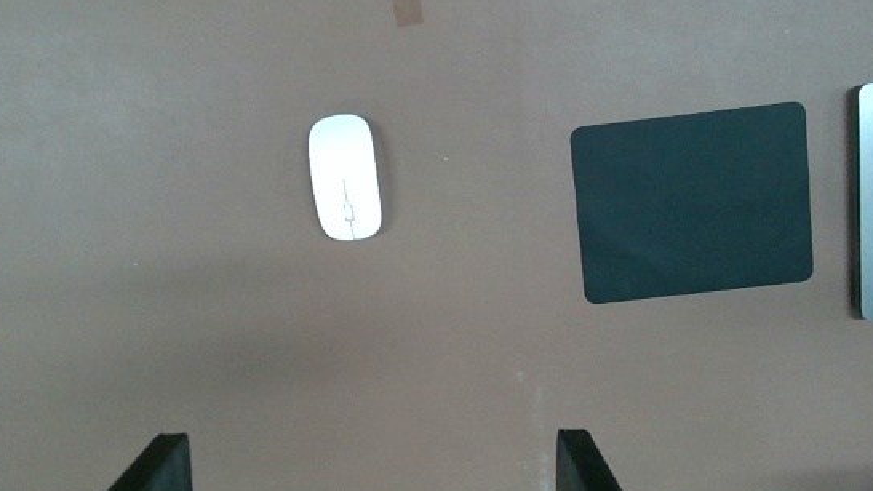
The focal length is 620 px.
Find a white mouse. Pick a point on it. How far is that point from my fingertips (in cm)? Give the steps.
Where the fingertips would meet: pixel (377, 442), depth ≈ 16.4 cm
White mouse: pixel (341, 152), depth ≈ 55.3 cm
Forward = object depth - fingertip depth = 55.3 - 16.4 = 38.9 cm
Right of the fingertips ≈ -5.6 cm
Down from the fingertips ≈ -11.2 cm
Straight-line distance = √(forward² + right² + down²) = √(38.9² + (-5.6)² + (-11.2)²) = 40.9 cm
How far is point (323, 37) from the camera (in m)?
0.547
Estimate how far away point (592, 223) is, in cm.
56.0
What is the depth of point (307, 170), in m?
0.564
